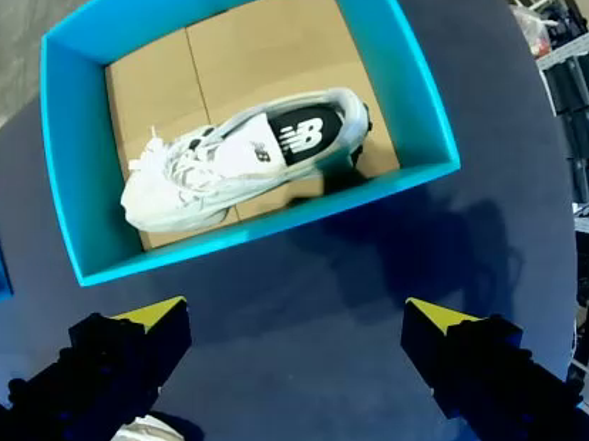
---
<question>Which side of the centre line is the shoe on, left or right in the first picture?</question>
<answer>left</answer>
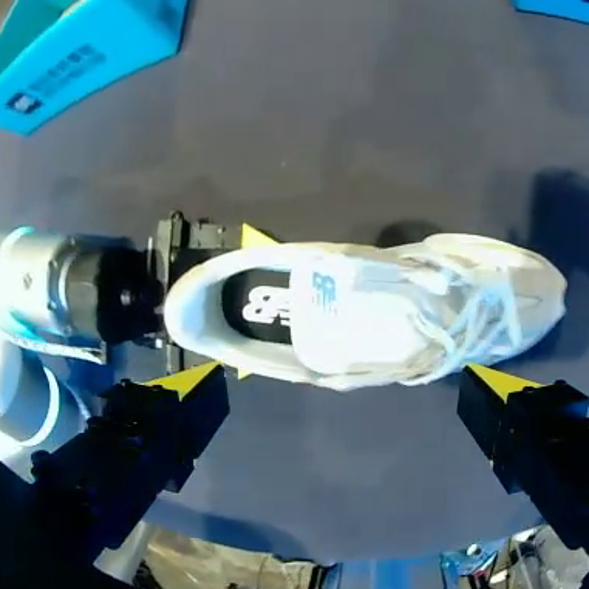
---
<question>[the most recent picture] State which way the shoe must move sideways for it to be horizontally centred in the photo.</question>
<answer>left</answer>
